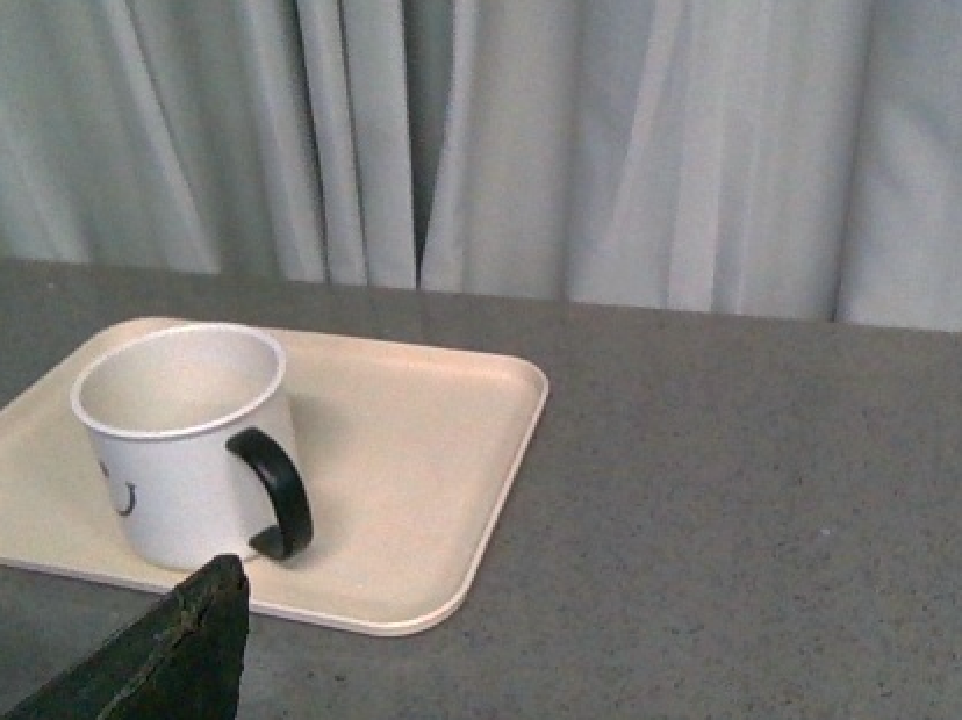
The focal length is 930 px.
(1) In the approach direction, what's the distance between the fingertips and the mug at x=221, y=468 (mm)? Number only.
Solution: 262
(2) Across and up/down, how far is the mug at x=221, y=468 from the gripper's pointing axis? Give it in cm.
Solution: 15.8 left, then 17.1 down
